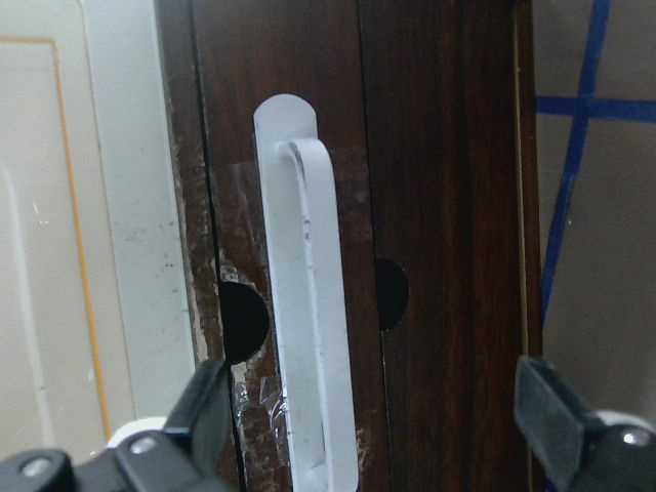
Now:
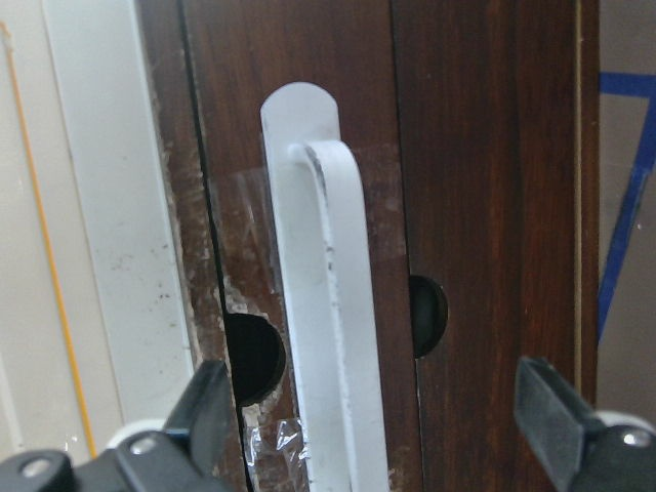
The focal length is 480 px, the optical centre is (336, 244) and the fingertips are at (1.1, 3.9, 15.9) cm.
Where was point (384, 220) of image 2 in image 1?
[354, 210]
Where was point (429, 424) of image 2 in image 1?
[394, 391]
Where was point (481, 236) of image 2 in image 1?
[437, 227]
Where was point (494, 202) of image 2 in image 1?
[448, 199]
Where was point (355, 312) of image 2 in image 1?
[328, 283]
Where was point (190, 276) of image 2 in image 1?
[191, 247]
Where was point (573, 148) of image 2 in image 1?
[514, 157]
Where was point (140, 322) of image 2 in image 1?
[148, 286]
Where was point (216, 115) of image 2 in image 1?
[218, 117]
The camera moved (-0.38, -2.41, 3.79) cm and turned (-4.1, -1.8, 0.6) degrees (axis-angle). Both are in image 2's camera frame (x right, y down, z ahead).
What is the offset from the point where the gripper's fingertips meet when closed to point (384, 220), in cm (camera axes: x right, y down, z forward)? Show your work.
Same point in image 1: (354, 210)
Lens distortion: small
Corrected for the turn = (354, 210) rotated by (4.1, 1.8, -0.6) degrees = (369, 175)
Shift in y = 175 − 220 = -45 px
Pixels from centre = 175 − 244 = -69 px
Depth = (focal length × move down − pixels from centre × move ahead) ÷ shift = (480 × (-2.41) − (-69) × 3.79) ÷ (-45) = (-1156.8 − (-261.51)) ÷ (-45) = -895.29 ÷ (-45) = 19.9 cm
Right of the camera = (x − centre x) × depth ÷ focal length = (384 − 336) × 19.9 ÷ 480 = 2.0 cm
Down from the camera = (y − centre y) × depth ÷ focal length = (220 − 244) × 19.9 ÷ 480 = -1.0 cm
Offset = (right, down, depth) − fingertips = (2.0, -1.0, 19.9) − (1.1, 3.9, 15.9) = (0.9, -4.9, 4.0) cm
Would the fingertips close on that exact spot? no
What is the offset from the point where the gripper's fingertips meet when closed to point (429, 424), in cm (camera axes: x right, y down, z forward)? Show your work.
Same point in image 1: (394, 391)
Lens distortion: small
Corrected for the turn = (394, 391) rotated by (4.1, 1.8, -0.6) degrees = (409, 354)
Shift in y = 354 − 424 = -70 px
Pixels from centre = 354 − 244 = 110 px
Depth = (focal length × move down − pixels from centre × move ahead) ÷ shift = (480 × (-2.41) − 110 × 3.79) ÷ (-70) = (-1156.8 − 416.9) ÷ (-70) = -1573.7 ÷ (-70) = 22.5 cm
Right of the camera = (x − centre x) × depth ÷ focal length = (429 − 336) × 22.5 ÷ 480 = 4.4 cm
Down from the camera = (y − centre y) × depth ÷ focal length = (424 − 244) × 22.5 ÷ 480 = 8.4 cm
Offset = (right, down, depth) − fingertips = (4.4, 8.4, 22.5) − (1.1, 3.9, 15.9) = (3.3, 4.5, 6.6) cm
Would the fingertips close on that exact spot? no
